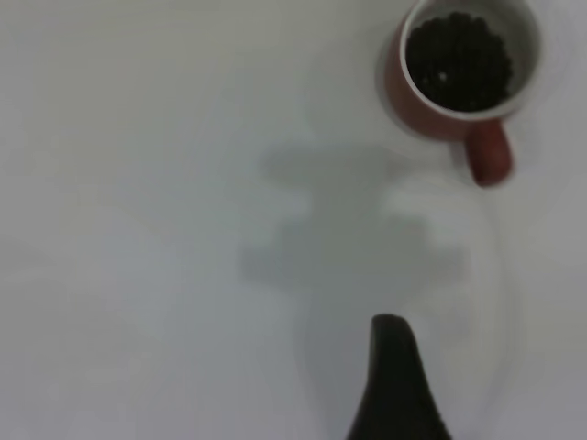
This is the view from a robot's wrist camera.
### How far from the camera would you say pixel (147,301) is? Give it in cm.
Approximately 42.5 centimeters.

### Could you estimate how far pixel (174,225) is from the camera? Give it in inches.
Approximately 16.5 inches.

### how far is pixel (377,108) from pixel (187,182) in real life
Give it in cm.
Approximately 14.9 centimeters.

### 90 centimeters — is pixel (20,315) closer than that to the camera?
Yes.

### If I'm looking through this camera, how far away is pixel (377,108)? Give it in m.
Approximately 0.399 meters.

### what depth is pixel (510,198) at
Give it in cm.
Approximately 38.9 centimeters.

